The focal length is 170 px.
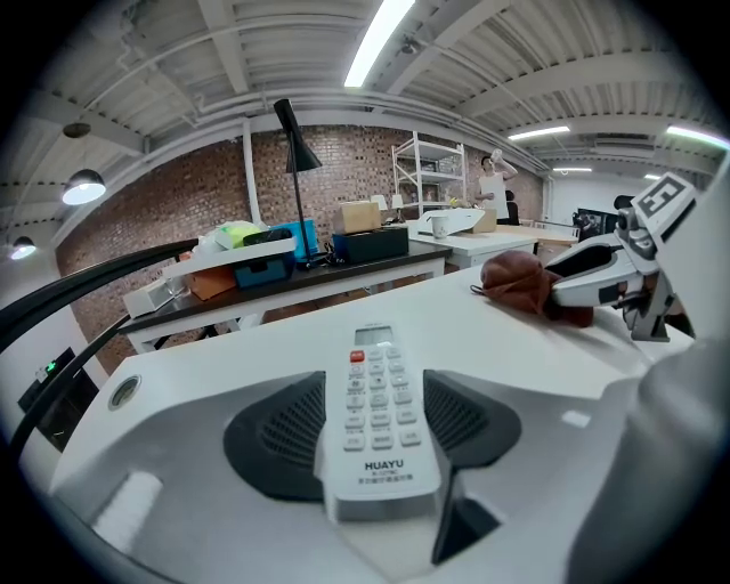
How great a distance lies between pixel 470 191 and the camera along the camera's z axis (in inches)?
124.32

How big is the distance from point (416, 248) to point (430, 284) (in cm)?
37.5

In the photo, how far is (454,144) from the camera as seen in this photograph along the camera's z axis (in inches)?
106.04

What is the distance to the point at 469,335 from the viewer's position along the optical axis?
6.25 inches

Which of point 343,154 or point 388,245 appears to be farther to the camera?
point 343,154

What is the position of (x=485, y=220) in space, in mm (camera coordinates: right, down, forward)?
(662, -385, 847)

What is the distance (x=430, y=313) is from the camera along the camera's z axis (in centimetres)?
20.8

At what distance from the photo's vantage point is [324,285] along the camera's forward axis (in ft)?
1.494

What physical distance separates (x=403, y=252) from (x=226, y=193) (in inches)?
108.05

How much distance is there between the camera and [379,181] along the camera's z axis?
99.15 inches

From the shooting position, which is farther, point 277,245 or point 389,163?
point 389,163

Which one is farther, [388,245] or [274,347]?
[388,245]

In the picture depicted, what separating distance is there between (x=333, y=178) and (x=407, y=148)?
3.840 feet

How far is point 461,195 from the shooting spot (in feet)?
9.742

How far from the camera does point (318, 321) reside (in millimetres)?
221

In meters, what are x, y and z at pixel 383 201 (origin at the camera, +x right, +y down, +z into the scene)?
(0.167, -1.023, 1.910)

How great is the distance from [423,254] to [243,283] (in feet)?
1.753

